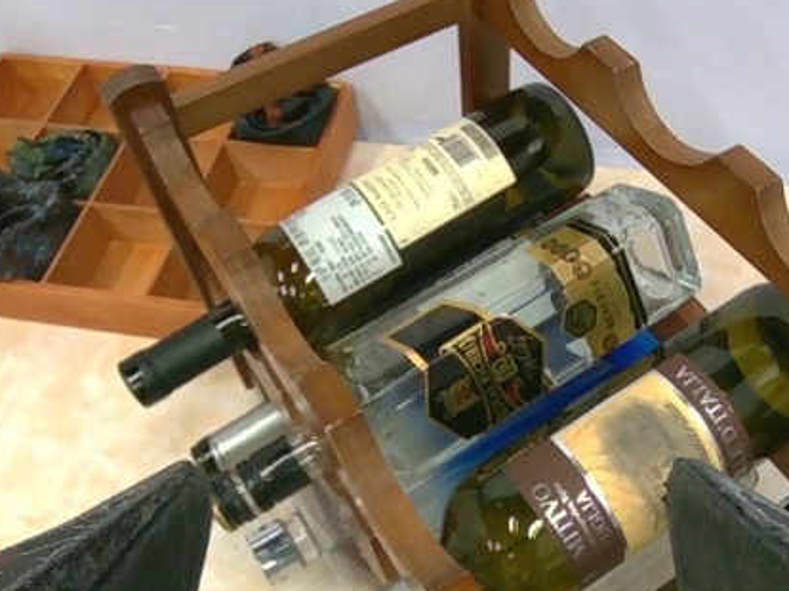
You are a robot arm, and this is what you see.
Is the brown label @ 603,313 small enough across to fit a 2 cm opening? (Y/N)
N
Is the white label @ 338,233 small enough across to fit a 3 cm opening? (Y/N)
N
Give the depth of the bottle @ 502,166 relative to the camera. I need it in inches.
18.1 in or so.
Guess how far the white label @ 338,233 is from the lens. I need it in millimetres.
I'd say 444 mm.
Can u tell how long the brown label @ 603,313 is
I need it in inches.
I'd put the brown label @ 603,313 at 2.6 in.
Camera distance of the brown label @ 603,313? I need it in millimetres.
Approximately 419 mm.
